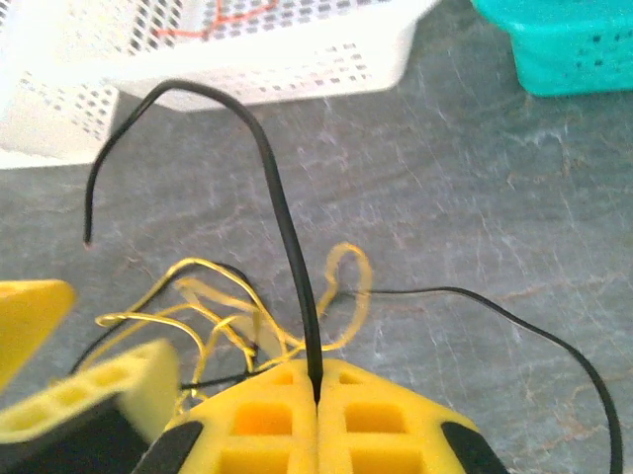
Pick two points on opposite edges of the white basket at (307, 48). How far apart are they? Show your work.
Physical span ≈ 22.9 cm
Opposite edges: (46, 51), (408, 51)
Span in the image = 408 - 46 = 362 px
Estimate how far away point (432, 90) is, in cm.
26.4
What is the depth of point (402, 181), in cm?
25.6
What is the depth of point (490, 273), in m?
0.225
